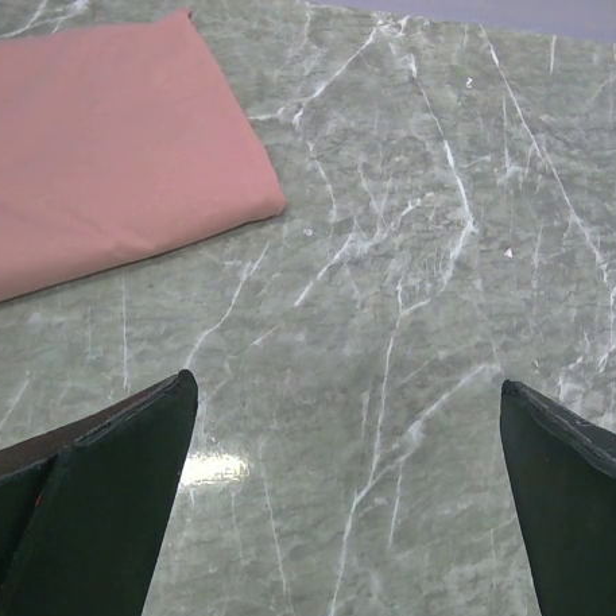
The forward offset of the dusty salmon-pink short-sleeved cloth t-shirt at 101,147 from the gripper's fingertips along the tool axis is 27.0 centimeters.
Aligning the TCP with the dusty salmon-pink short-sleeved cloth t-shirt at 101,147 requires a shift to the left.
